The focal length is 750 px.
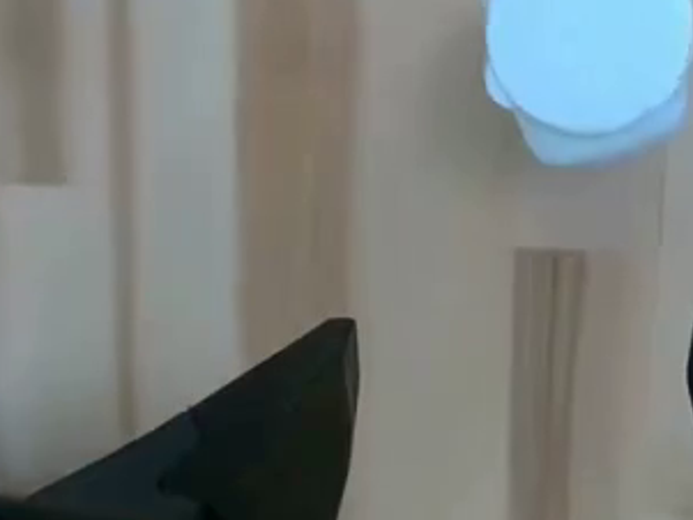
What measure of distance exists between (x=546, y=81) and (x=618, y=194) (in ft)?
0.296

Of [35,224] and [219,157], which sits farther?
[35,224]

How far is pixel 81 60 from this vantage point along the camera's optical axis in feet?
0.847

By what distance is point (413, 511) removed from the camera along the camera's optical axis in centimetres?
24.9

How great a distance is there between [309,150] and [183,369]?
0.286 feet

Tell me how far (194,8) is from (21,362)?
0.456 feet

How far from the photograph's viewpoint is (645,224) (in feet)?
0.696

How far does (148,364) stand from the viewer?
26.9cm

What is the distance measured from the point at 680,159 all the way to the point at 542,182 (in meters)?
0.041

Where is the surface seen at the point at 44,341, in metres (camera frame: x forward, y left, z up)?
(0.279, 0.103, -0.028)

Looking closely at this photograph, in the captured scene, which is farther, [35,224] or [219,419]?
[35,224]

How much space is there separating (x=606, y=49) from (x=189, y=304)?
0.172m

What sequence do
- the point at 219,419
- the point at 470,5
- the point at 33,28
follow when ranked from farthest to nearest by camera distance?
the point at 33,28 → the point at 470,5 → the point at 219,419

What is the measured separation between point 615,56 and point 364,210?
117 millimetres

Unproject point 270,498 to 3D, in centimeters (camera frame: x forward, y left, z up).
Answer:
(7.3, 0.7, -2.2)

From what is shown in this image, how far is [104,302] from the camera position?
0.270 meters

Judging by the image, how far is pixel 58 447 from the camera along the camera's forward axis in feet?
0.934

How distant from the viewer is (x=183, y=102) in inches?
9.84

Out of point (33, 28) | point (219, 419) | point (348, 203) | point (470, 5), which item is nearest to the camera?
point (219, 419)

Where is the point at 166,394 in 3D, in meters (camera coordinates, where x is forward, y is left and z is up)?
(0.269, 0.060, -0.046)

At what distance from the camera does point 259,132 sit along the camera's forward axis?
244mm

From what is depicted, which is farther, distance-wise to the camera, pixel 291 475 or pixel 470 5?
pixel 470 5

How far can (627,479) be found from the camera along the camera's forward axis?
0.741 ft
